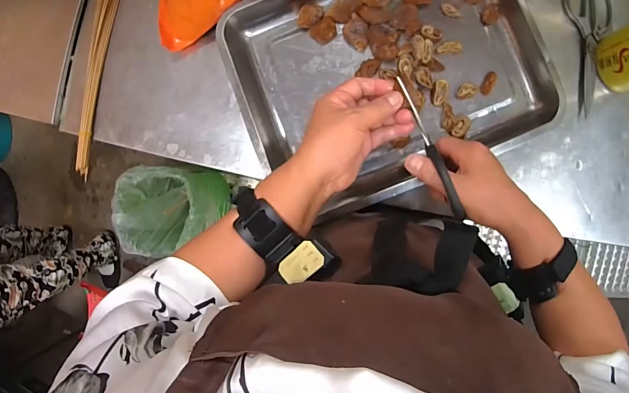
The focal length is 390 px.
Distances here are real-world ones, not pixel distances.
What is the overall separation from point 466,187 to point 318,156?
134mm

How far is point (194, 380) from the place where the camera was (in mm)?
181

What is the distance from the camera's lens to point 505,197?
1.052ft

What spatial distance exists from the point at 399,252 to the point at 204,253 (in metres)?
0.167

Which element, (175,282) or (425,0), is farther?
(425,0)

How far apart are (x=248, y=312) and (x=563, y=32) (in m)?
0.547

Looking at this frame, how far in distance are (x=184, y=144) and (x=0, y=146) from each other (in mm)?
1538

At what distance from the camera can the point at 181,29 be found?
0.479 meters

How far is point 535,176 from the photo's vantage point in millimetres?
470

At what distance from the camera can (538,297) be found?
0.318m

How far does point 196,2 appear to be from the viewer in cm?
44.2

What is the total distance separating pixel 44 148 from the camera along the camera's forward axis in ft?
4.572

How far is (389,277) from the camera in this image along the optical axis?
0.288m

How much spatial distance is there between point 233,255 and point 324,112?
0.151 m

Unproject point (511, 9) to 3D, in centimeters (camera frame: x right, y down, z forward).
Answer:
(26.7, -23.4, 42.6)

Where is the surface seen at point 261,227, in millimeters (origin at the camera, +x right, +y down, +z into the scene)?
(-44, 26, 327)

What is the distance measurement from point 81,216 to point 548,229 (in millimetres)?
1604

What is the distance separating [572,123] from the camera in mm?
453

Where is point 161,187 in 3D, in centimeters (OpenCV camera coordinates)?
(-51.5, -2.2, 125.6)
